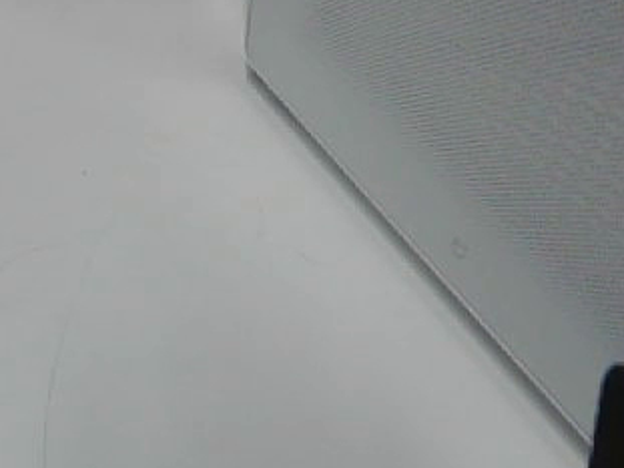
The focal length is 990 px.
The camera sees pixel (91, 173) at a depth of 48.7 centimetres.
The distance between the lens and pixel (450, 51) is 39.9 centimetres.
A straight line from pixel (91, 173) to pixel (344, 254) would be 13.2 centimetres long.
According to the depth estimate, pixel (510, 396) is 42.7 centimetres from the camera.
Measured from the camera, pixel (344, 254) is 46.9 centimetres away.
